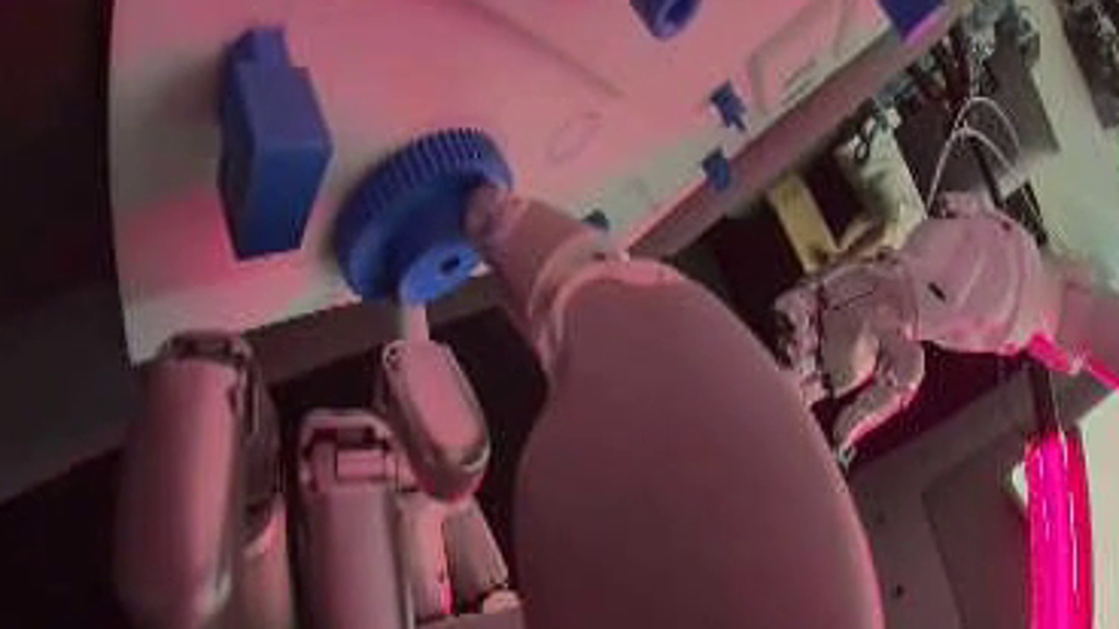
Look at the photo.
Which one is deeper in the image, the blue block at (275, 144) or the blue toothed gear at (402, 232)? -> the blue toothed gear
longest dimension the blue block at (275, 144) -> ~0.033 m
